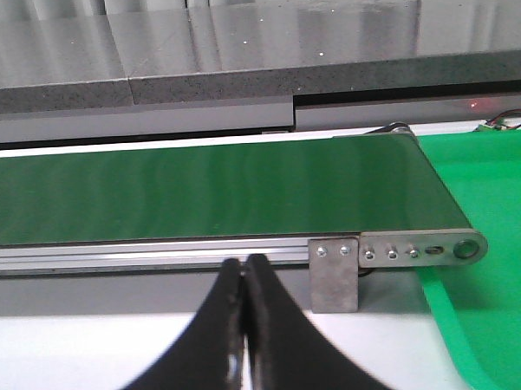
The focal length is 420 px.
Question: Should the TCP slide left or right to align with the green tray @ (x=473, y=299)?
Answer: Right

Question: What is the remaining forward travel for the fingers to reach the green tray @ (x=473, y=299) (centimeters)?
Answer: 16.6 centimeters

